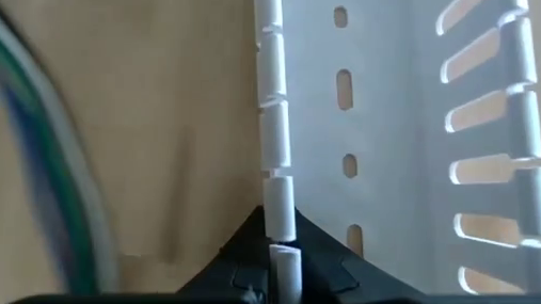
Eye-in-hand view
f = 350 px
Question: How far does pixel (384, 229) lie from the point of view of this shot?
A) 3.0 in
B) 4.7 in
Answer: B)

Question: Please report the distance between the lens and pixel (33, 123).
A) 7.5 in
B) 1.1 in
C) 2.1 in
D) 4.0 in
Answer: D)

Question: Find which of pixel (400, 58) and pixel (86, 112) lies farther from the camera.
A) pixel (86, 112)
B) pixel (400, 58)
Answer: B)

Question: Range to pixel (174, 243)?
A) 7.9 in
B) 3.8 in
C) 16.5 in
D) 34.3 in
Answer: B)

Question: Estimate depth: pixel (99, 157).
A) 1.2 in
B) 2.2 in
C) 0.7 in
D) 3.9 in
Answer: D)

